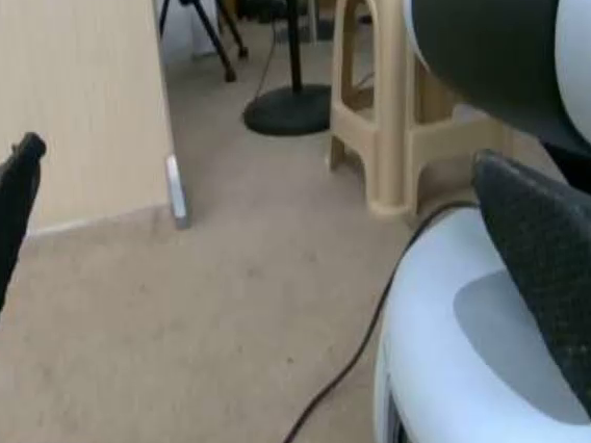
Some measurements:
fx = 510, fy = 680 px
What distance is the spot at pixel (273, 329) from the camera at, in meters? In camera coordinates, the spot at pixel (273, 329) has a depth of 0.897 m.
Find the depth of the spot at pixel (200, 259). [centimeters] In this image, the depth of the spot at pixel (200, 259) is roughly 109.1 cm.
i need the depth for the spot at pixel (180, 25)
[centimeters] The spot at pixel (180, 25) has a depth from the camera of 273.8 cm.
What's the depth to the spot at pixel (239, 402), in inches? From where the picture was taken, the spot at pixel (239, 402) is about 30.2 in away.
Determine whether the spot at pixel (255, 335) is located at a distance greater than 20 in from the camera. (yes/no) Yes
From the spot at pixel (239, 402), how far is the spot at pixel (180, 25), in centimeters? The distance from the spot at pixel (239, 402) to the spot at pixel (180, 25) is 229.3 cm.
